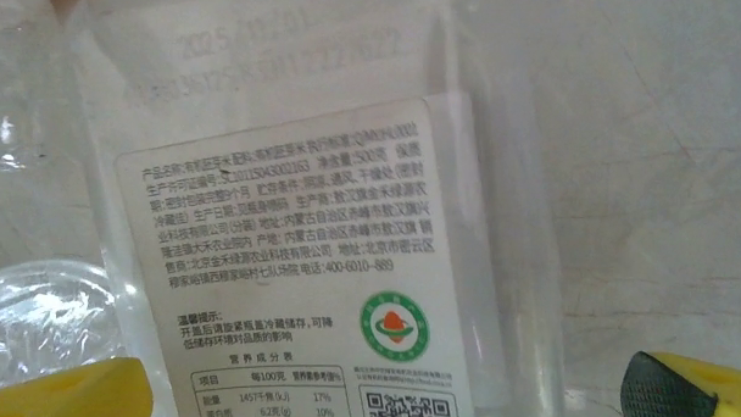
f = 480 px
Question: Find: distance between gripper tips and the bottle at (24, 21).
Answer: Roughly 14.9 centimeters

